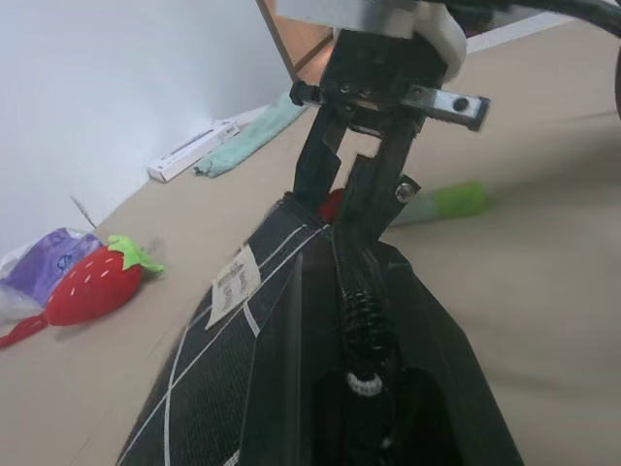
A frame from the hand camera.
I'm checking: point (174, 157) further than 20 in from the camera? Yes
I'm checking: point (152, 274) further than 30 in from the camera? No
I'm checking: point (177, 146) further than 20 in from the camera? Yes
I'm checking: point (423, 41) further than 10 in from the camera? No
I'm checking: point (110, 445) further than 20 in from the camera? No
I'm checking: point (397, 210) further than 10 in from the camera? No
